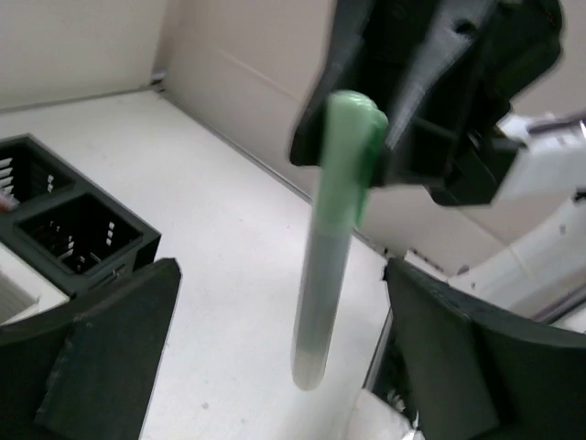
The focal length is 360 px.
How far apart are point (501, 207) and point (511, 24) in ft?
1.955

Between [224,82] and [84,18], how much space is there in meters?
0.299

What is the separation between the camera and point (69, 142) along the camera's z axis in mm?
589

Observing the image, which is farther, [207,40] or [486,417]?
[207,40]

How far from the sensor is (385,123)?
109 mm

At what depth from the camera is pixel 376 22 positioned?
0.164 meters

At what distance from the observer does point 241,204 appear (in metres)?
0.671

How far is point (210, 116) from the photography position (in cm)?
88.5

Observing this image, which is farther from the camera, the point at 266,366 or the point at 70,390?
the point at 266,366

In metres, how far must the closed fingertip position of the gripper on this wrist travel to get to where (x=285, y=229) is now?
0.527

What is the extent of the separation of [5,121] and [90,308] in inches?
25.50

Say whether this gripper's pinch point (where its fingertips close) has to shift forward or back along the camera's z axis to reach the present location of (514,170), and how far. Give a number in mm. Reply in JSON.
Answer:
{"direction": "forward", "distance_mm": 127}

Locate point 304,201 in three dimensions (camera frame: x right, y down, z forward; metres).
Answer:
(0.019, -0.052, 0.777)

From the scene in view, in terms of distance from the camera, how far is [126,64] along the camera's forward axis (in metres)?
0.750

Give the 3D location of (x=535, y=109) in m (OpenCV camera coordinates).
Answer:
(0.415, -0.200, 0.614)

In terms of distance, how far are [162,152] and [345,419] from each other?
0.547 metres

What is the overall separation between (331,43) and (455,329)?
11.3 centimetres

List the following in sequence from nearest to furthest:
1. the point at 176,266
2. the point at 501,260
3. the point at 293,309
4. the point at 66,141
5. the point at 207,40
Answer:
1. the point at 176,266
2. the point at 501,260
3. the point at 293,309
4. the point at 66,141
5. the point at 207,40

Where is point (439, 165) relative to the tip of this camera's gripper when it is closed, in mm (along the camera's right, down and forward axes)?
(69, -42, 7)

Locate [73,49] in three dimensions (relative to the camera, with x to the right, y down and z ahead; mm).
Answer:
(-393, -311, 627)

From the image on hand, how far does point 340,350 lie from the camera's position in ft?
1.740

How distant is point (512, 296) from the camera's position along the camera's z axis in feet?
1.421

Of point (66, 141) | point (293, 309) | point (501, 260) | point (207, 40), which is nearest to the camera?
point (501, 260)

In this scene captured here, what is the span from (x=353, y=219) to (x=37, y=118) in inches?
26.72

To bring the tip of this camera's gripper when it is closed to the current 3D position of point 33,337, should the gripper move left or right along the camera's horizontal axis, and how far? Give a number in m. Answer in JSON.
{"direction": "left", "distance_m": 0.045}

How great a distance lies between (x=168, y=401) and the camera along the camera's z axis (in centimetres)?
38.0
